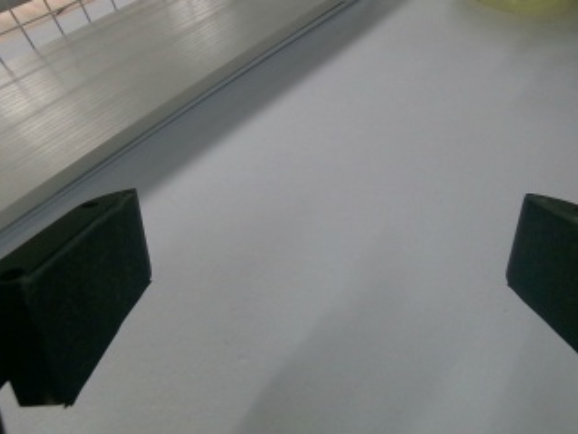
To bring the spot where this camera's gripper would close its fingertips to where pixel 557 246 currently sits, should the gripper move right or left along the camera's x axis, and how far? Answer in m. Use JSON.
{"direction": "right", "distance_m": 0.034}

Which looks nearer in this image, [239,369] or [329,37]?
[239,369]

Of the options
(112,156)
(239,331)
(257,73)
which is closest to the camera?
(239,331)

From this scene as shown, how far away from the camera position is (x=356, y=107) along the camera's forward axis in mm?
252

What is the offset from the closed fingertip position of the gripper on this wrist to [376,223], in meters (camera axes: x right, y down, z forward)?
(0.030, -0.003, 0.082)

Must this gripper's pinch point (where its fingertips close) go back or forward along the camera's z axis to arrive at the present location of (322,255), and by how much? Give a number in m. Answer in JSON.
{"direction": "forward", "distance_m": 0.073}

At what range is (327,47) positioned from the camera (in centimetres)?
30.0

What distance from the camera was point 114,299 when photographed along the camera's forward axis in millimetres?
79

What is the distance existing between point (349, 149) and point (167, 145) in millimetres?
113

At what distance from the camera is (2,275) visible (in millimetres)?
63

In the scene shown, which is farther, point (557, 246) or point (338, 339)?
point (338, 339)

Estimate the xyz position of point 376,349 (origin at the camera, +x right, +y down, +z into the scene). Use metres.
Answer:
(0.035, 0.053, 0.155)

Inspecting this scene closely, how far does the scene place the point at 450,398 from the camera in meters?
0.141

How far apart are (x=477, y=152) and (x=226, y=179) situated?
5.65 inches

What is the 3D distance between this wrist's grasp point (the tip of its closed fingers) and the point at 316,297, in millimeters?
67

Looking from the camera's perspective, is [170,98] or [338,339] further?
[170,98]

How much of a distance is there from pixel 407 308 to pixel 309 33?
24.2 centimetres

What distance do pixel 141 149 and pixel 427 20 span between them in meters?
0.245

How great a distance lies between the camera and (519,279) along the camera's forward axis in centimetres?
7.9

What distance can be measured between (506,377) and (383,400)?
4.8cm

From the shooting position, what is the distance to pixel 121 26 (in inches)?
12.70

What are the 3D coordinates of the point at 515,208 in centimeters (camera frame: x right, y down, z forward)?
(11.4, -0.4, 19.3)

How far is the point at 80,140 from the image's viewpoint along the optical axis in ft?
0.762

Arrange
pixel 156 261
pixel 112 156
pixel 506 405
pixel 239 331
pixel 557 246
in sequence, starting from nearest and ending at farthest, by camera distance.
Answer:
pixel 557 246, pixel 506 405, pixel 239 331, pixel 156 261, pixel 112 156

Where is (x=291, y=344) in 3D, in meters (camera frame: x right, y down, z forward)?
(0.001, 0.052, 0.160)

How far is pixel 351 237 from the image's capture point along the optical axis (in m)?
0.190

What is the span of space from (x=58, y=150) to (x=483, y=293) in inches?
9.30
